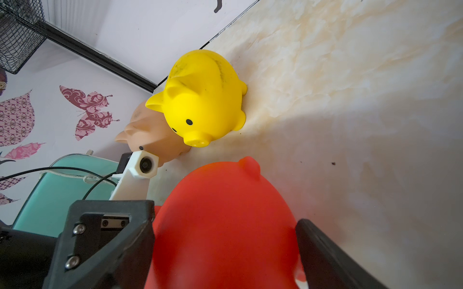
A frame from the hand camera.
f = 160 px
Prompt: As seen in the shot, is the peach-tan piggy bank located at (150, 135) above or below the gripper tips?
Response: Above

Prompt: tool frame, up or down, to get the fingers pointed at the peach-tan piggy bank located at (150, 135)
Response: Down

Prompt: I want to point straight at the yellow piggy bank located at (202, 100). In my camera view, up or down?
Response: Up

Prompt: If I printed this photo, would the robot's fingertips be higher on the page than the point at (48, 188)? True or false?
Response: False

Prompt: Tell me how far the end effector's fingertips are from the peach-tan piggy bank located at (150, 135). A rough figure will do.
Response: Approximately 21 centimeters

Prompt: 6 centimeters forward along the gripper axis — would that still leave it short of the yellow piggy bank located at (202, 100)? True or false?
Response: True

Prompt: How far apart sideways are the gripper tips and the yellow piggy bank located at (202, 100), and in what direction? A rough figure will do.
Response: 3 centimeters left

